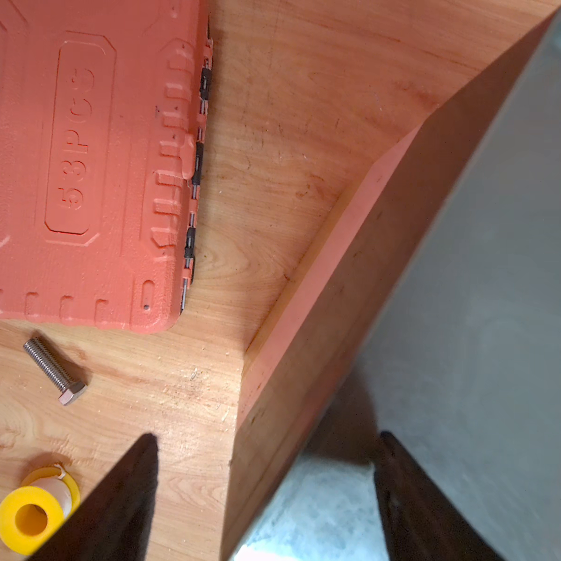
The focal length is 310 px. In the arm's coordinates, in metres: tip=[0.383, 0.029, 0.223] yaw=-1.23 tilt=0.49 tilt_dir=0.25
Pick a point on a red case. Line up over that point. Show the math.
Red case: pixel (80, 88)
Spot straight below the gripper: (254, 341)
Error right in the picture ≈ -0.130 m
Error up in the picture ≈ 0.183 m
Picture right, in the arm's axes = (cos(yaw), sin(yaw)) = (cos(-1.23), sin(-1.23)) = (0.334, -0.942)
Picture up, in the arm's axes = (-sin(yaw), cos(yaw)) = (0.942, 0.334)
Move = error right × picture right + error up × picture up = -0.130 × (0.334, -0.942) + 0.183 × (0.942, 0.334) = (0.129, 0.184) m
Target = tip + move = (0.383, 0.029) + (0.129, 0.184) = (0.512, 0.213) m
Distance to move = √(0.129² + 0.184²) = 0.225 m
Lined up already (within 0.02 m)? 0.225 ≥ 0.02, so no
